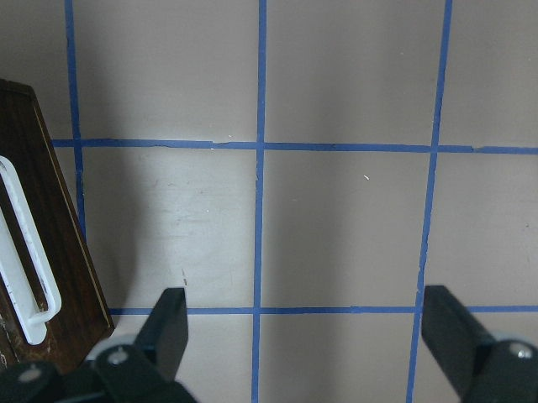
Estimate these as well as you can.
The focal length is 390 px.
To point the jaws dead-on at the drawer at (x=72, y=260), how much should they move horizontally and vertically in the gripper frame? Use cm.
27.1 centimetres left, 10.3 centimetres down
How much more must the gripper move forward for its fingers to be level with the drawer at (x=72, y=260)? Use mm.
about 309 millimetres
